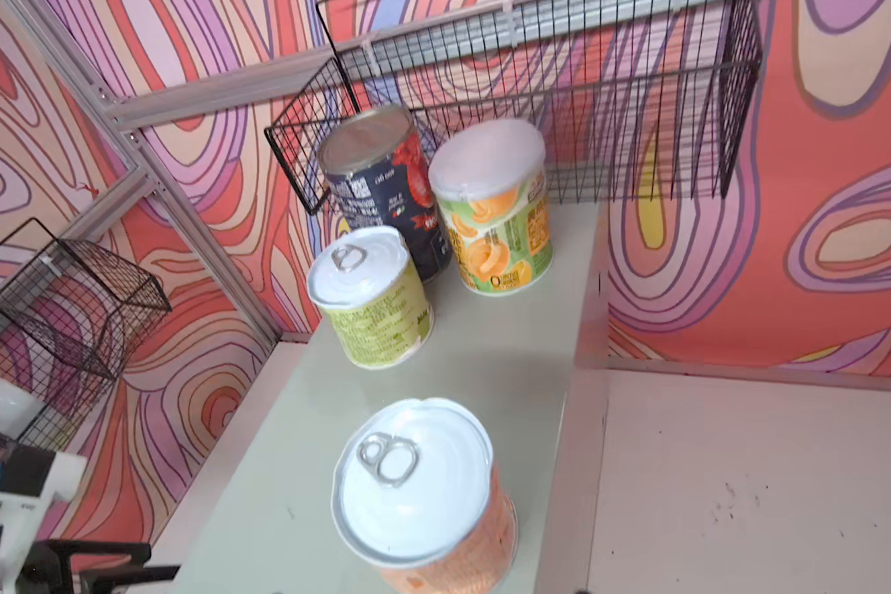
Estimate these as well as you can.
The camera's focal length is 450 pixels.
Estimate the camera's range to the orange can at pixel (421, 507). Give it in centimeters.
It's roughly 18.9 cm from the lens.
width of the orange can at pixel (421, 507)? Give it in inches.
Best guess: 3.7 in.
